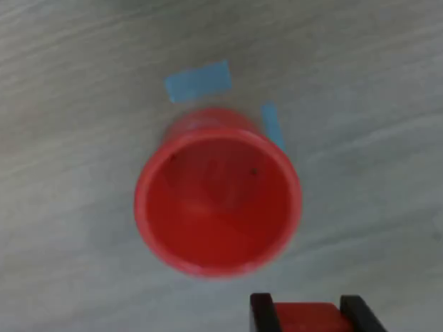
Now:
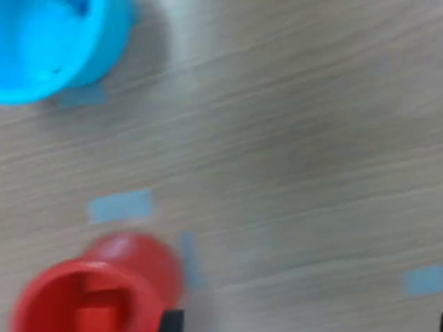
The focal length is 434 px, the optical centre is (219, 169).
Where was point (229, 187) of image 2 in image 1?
[311, 51]
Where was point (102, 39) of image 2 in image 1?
out of view
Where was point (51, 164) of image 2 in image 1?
[119, 41]
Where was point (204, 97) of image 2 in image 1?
out of view
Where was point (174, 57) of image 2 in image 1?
out of view
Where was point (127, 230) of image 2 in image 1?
[204, 108]
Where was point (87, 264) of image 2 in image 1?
[208, 132]
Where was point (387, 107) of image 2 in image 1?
out of view
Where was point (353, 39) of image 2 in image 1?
out of view
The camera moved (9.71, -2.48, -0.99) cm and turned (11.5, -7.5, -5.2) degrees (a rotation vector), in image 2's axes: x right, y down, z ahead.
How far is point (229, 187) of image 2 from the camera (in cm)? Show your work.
In image 1: (311, 51)
Lens distortion: small
Without the rotation = (311, 51) rotated by (-11.5, 7.5, 5.2) degrees = (375, 150)
Parallax in x = 375 - 229 = 146 px
Pixels from centre = 375 - 219 = 156 px
Depth = (focal length · move right - pixels from centre · move ahead) / parallax = (434 · 9.71 - 156 · (-0.99)) / 146 = (4214.14 - (-154.44)) / 146 = 4368.58 / 146 = 29.9 cm
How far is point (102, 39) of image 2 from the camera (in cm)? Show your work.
In image 1: out of view, so can't triangulate
Depth ≈ 23.8 cm
